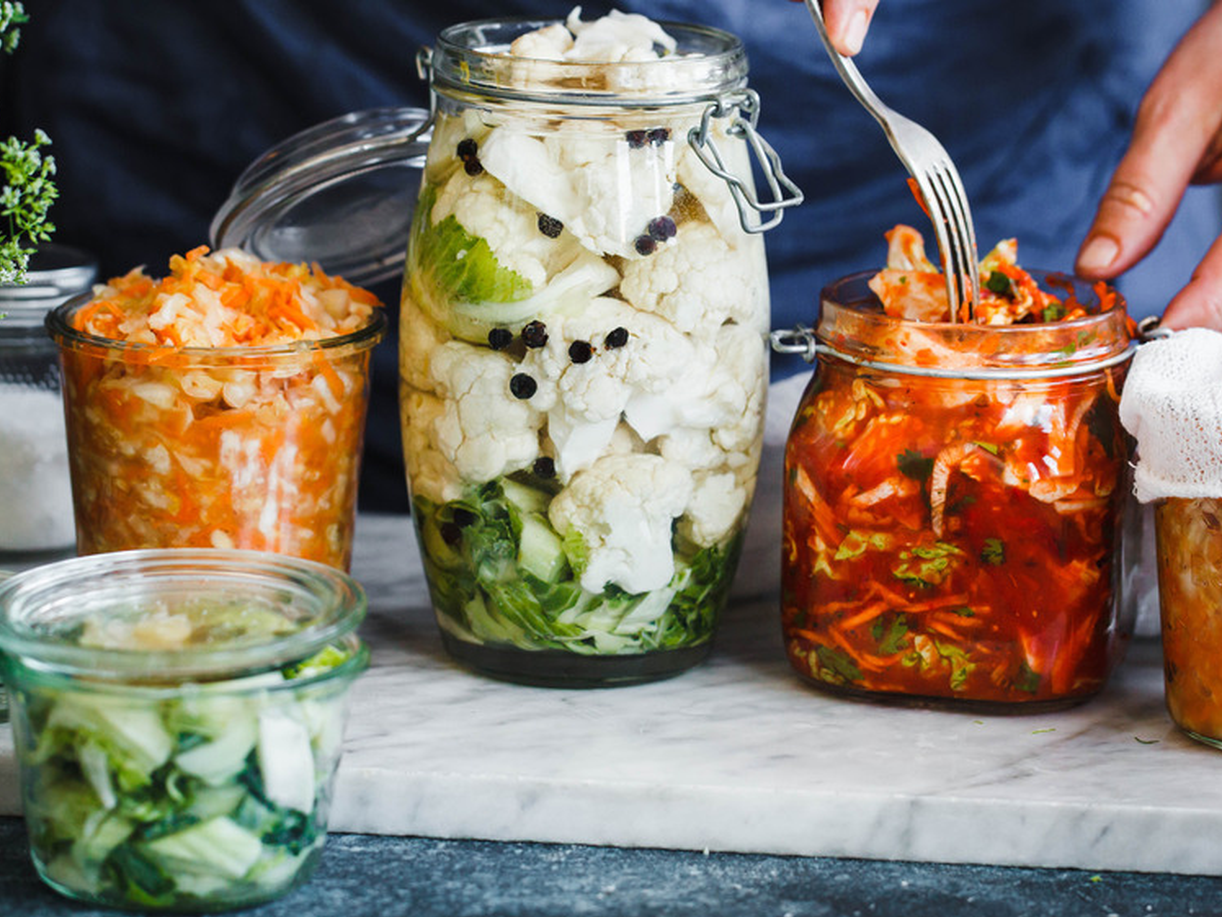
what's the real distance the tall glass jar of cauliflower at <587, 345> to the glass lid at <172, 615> ~15.5 cm
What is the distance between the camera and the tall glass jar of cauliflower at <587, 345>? ~79.5 cm
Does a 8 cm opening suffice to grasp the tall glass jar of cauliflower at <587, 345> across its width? no
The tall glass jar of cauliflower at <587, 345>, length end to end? ~21.3 cm
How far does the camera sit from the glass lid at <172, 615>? ~73.6 cm
